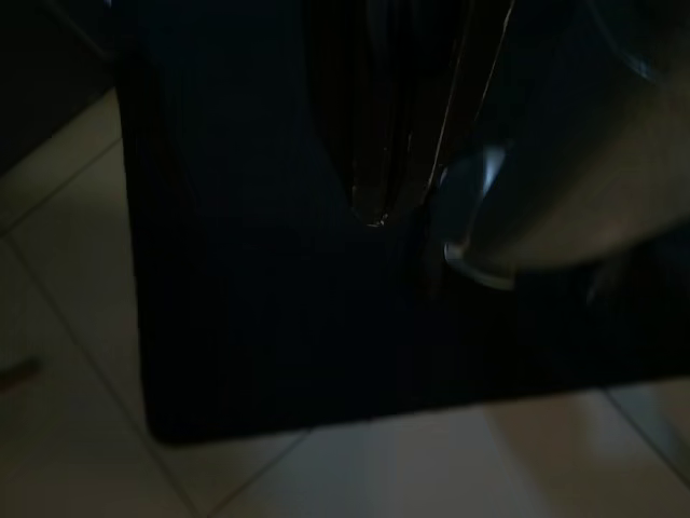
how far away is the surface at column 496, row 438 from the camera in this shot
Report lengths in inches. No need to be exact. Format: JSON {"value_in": 26}
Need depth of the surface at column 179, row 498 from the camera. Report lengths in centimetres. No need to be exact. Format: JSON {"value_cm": 71}
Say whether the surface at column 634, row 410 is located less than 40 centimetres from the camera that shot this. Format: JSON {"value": false}
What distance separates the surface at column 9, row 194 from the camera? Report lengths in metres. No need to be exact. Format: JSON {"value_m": 0.83}
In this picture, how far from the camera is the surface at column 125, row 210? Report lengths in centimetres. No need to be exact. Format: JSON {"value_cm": 79}
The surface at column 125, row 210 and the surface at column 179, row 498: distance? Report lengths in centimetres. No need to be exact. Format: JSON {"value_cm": 52}
